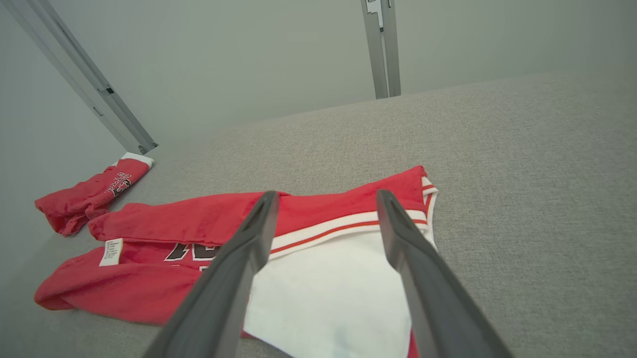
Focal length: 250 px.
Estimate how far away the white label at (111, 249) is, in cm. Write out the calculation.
Actual size ~ 2.9 cm
Endpoints: (108, 265), (114, 239)
Size in pixels = sqrt((114 - 108)**2 + (265 - 239)**2) = 27 px
Depth = focal length * actual size / size in pixels = 250 * 2.9 / 27 = 26.9 cm
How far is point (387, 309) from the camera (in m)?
0.17
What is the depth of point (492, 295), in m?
0.17
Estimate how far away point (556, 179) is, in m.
0.21
